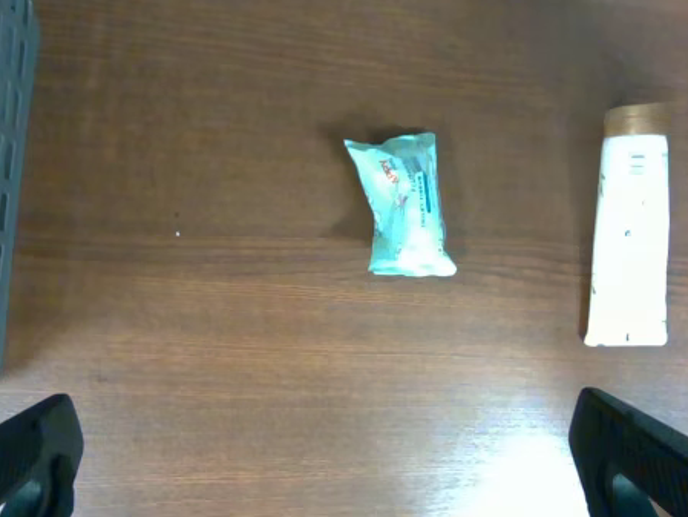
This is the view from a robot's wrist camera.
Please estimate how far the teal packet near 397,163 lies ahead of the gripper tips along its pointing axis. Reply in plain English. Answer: The remaining forward travel before the fingers are even with the teal packet near 397,163 is 12.5 in.
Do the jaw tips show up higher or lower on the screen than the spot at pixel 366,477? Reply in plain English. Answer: The jaw tips are higher in the 2D image.
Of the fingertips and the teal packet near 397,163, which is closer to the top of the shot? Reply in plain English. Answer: The teal packet near 397,163 is closer to the top edge than the fingertips.
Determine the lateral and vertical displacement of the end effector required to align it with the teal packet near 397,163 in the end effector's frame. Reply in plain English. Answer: The sideways and vertical offset from the gripper's axis to the teal packet near 397,163 is 2.1 in right and 1.8 in down.
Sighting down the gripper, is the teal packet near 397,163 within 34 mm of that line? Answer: No
